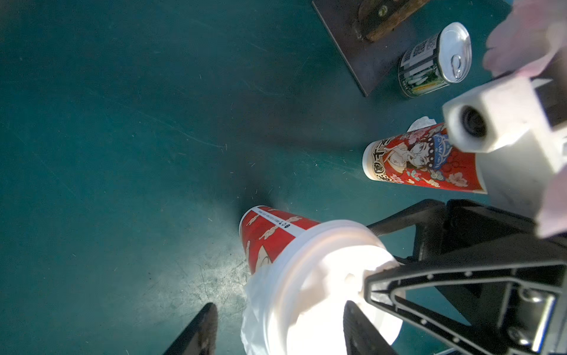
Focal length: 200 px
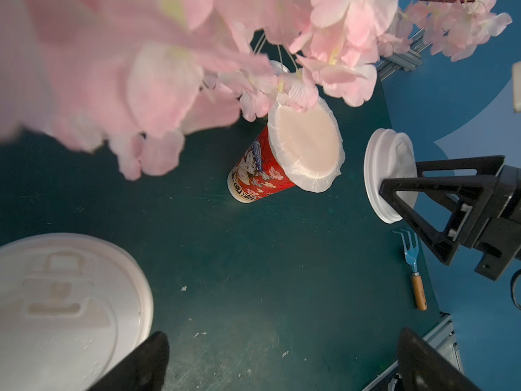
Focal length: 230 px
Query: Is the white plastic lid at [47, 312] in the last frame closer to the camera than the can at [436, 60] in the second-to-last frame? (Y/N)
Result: Y
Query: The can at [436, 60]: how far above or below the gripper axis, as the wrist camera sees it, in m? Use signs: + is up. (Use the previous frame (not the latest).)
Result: 0.114
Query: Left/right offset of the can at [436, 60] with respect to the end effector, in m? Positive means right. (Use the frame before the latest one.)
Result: 0.217
